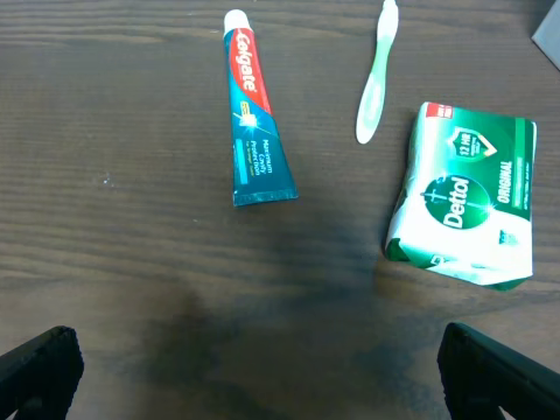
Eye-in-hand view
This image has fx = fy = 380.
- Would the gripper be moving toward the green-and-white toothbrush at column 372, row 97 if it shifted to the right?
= yep
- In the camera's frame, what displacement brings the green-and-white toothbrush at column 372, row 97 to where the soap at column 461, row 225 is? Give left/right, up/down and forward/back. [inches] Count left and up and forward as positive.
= [-0.6, -3.0, -2.7]
